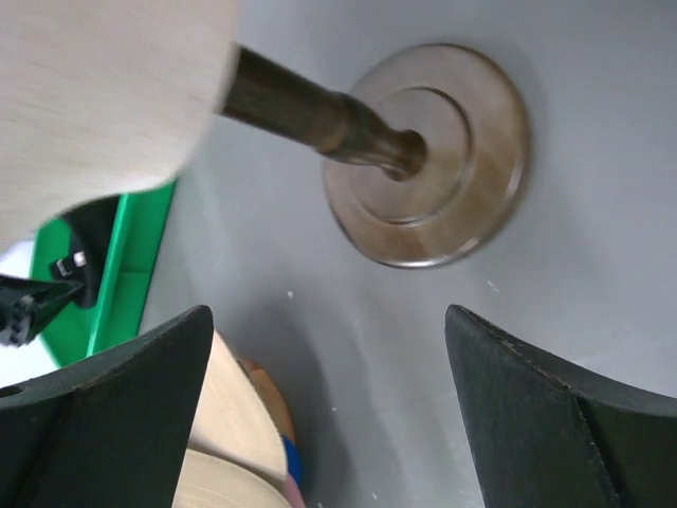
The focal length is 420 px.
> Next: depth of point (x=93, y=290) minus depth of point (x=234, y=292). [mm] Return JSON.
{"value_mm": 93}
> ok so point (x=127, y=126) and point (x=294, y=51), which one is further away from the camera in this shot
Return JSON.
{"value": "point (x=294, y=51)"}
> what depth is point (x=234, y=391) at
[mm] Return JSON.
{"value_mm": 265}
